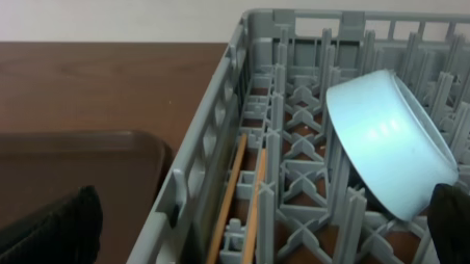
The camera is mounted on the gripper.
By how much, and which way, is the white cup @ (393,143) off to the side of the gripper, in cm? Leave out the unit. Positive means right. +8.9
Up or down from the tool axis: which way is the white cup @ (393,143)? down
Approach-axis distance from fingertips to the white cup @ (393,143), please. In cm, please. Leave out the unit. 11.6
